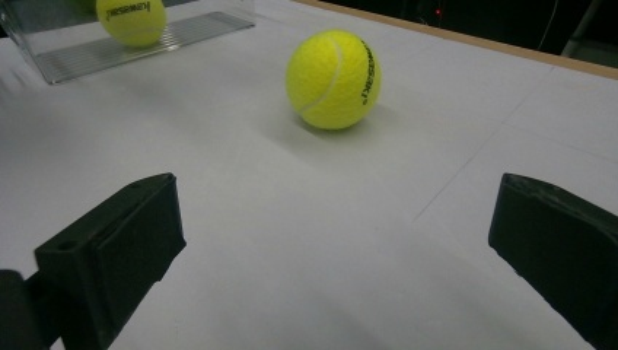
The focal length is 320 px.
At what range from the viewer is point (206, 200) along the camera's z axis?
182 mm

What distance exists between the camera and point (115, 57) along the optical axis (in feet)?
1.103

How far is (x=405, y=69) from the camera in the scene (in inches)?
12.51

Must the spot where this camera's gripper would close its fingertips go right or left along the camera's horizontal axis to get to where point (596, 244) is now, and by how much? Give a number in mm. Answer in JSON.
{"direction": "right", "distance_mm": 50}

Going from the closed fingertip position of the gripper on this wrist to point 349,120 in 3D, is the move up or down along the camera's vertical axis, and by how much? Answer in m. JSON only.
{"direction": "up", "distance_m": 0.043}

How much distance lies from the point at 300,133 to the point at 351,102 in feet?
0.161

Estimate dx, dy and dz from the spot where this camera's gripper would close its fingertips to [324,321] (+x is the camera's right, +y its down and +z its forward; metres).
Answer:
(-0.002, 0.054, 0.019)

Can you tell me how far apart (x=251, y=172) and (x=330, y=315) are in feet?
0.331

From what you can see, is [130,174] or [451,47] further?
[451,47]

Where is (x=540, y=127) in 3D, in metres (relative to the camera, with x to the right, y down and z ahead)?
(0.176, -0.036, 0.239)

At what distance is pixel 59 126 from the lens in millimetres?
240

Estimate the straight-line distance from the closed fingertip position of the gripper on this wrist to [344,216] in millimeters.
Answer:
64

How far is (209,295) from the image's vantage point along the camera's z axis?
0.456 ft

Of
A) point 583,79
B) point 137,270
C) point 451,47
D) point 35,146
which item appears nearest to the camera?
point 137,270

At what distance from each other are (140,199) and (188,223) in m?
0.103

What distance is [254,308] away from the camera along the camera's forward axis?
135 mm

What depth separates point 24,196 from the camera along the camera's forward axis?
0.604 ft

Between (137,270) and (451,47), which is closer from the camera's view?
(137,270)

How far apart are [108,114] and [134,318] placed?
0.184m

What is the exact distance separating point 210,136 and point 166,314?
0.131 meters

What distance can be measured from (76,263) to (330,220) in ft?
0.421

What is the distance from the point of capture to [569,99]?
0.270 m

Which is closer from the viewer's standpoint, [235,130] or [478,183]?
[478,183]

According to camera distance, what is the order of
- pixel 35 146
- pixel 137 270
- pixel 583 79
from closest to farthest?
pixel 137 270, pixel 35 146, pixel 583 79

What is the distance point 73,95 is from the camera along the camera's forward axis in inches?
10.83

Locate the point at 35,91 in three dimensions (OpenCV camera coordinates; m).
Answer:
(-0.243, -0.075, 0.281)

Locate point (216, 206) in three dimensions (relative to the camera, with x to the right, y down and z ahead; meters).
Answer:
(-0.052, 0.018, 0.179)
